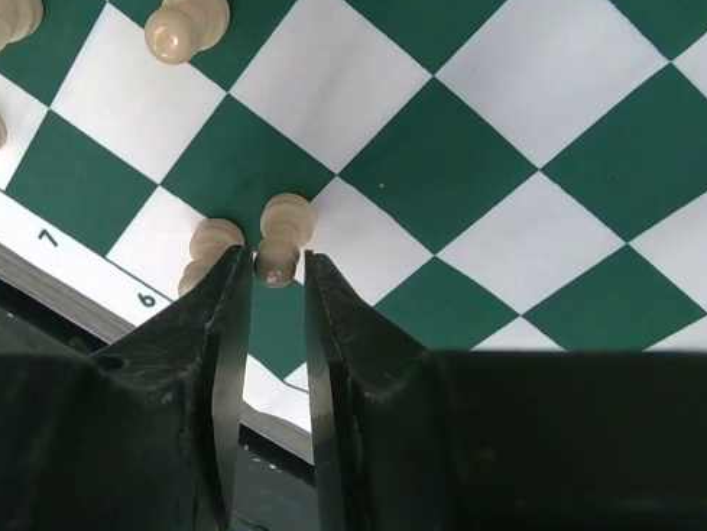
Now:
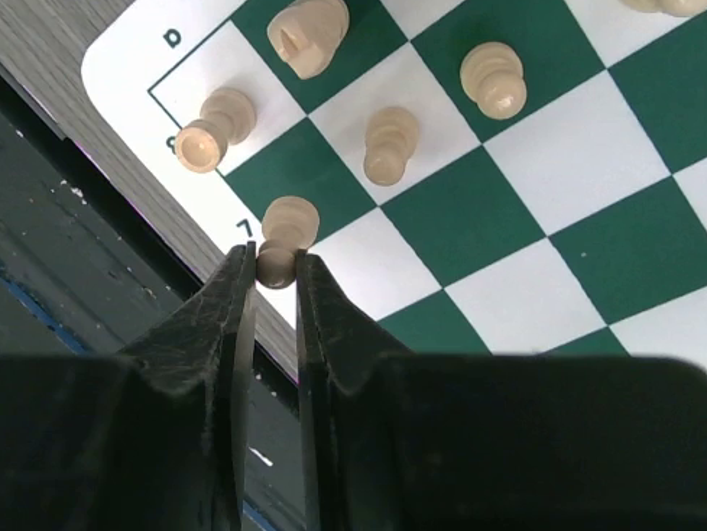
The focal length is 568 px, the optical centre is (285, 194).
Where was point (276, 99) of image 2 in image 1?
[13, 98]
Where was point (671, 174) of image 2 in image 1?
[432, 75]
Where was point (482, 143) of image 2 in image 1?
[228, 92]
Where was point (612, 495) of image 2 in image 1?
on the gripper
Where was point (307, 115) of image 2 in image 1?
[48, 107]
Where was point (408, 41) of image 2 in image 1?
[106, 1]
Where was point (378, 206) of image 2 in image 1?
[158, 184]
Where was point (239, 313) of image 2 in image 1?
on the gripper
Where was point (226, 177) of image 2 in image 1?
[6, 191]
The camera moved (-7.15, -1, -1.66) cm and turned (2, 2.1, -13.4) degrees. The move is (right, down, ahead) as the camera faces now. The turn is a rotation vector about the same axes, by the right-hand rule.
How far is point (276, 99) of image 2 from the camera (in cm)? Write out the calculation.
Match in image 1: (13, 98)
Lens distortion: small
Without the rotation = (13, 98) rotated by (-2, -2.1, 13.4) degrees = (17, 53)
Parallax in x = 17 - 276 = -259 px
Pixels from centre = 17 - 285 = -268 px
Depth = (focal length * move right - pixels from centre * move ahead) / parallax = (568 * (-7.15) - (-268) * (-1.66)) / (-259) = (-4061.2 - 444.88) / (-259) = -4506.08 / (-259) = 17.4 cm
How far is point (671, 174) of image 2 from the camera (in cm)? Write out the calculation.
Match in image 1: (432, 75)
Lens distortion: small
Without the rotation = (432, 75) rotated by (-2, -2.1, 13.4) degrees = (430, 131)
Parallax in x = 430 - 671 = -241 px
Pixels from centre = 430 - 285 = 145 px
Depth = (focal length * move right - pixels from centre * move ahead) / parallax = (568 * (-7.15) - 145 * (-1.66)) / (-241) = (-4061.2 - (-240.7)) / (-241) = -3820.5 / (-241) = 15.9 cm
